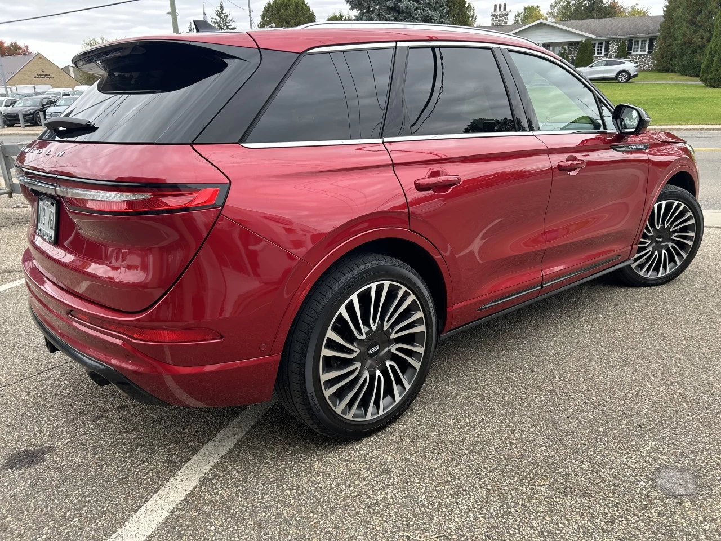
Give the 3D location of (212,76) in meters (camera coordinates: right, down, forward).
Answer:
(-0.55, -0.73, 2.00)

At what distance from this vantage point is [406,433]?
8.14ft

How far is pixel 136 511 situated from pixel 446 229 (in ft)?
5.66

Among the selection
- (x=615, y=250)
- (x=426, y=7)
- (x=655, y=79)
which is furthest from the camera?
(x=655, y=79)

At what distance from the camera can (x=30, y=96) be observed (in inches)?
1442

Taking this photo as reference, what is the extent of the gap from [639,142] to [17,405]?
405 centimetres

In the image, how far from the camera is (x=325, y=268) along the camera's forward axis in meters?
2.09

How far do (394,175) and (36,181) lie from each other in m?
1.47

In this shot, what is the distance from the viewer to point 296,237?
1.97 m

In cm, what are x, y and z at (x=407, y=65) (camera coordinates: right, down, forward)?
(22, -96, 251)

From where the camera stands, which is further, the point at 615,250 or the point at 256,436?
the point at 615,250

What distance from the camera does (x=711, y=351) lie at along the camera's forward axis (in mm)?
3180

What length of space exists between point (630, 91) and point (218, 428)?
113 ft

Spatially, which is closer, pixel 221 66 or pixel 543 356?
pixel 221 66

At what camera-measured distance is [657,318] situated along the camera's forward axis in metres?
3.67

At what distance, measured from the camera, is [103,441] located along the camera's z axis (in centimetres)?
244

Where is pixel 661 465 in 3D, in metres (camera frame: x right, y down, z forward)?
(1.24, 0.80, 2.21)

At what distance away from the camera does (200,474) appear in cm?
222

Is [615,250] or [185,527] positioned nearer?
[185,527]

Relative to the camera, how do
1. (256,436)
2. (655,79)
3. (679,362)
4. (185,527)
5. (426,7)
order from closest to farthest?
(185,527) < (256,436) < (679,362) < (426,7) < (655,79)

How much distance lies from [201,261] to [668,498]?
194 centimetres

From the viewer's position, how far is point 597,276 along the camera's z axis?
362cm

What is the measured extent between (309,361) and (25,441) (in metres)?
1.44
